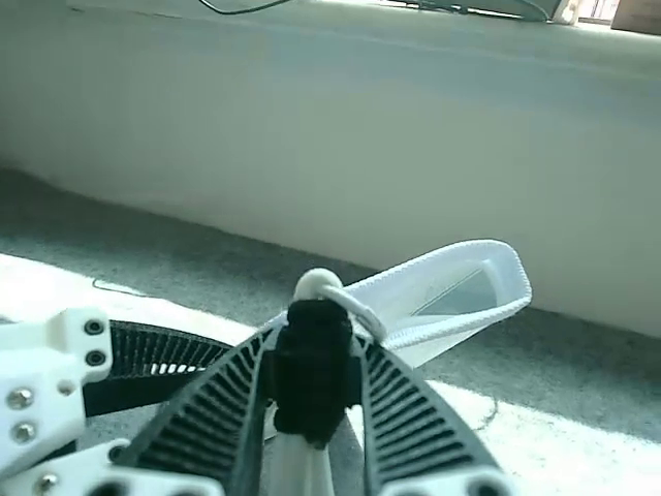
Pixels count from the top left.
**Identify the one closer to the camera: pixel (x=245, y=49) or pixel (x=220, y=404).**
pixel (x=220, y=404)

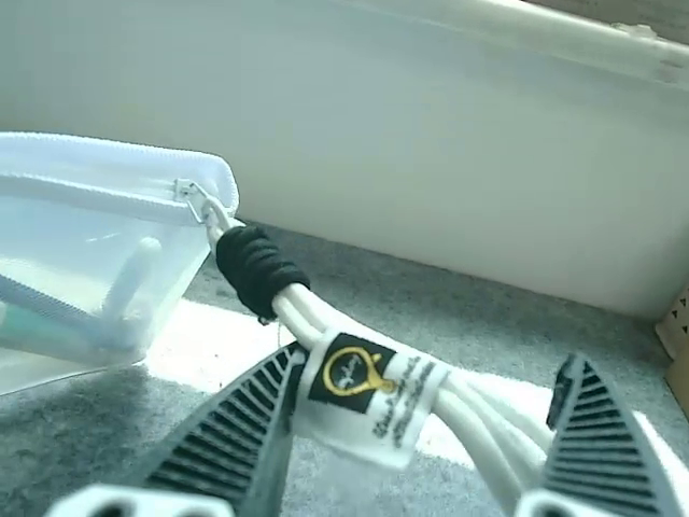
**Identify the one closer to the camera: pixel (x=397, y=191) or pixel (x=458, y=70).**
pixel (x=458, y=70)

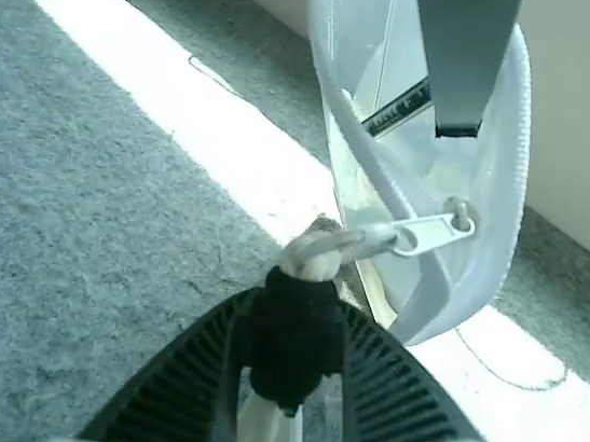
**Identify the one closer to the camera: pixel (x=318, y=266) or pixel (x=551, y=108).**
pixel (x=318, y=266)

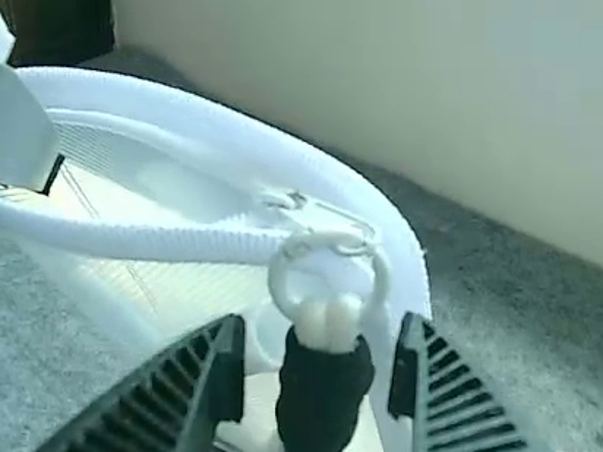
**Identify the one closer to the camera: pixel (x=479, y=97) or pixel (x=309, y=413).**
pixel (x=309, y=413)

